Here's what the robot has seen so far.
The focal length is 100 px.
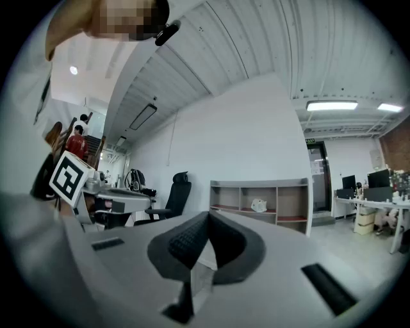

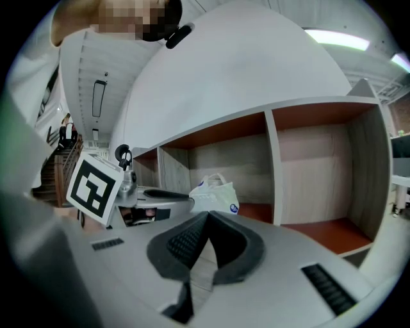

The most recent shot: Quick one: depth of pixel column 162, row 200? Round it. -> 0.14m
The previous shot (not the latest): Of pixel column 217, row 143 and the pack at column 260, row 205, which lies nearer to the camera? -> the pack at column 260, row 205
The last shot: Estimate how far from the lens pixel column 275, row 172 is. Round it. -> 0.12m
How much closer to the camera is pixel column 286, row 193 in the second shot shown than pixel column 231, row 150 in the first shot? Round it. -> 0.87m
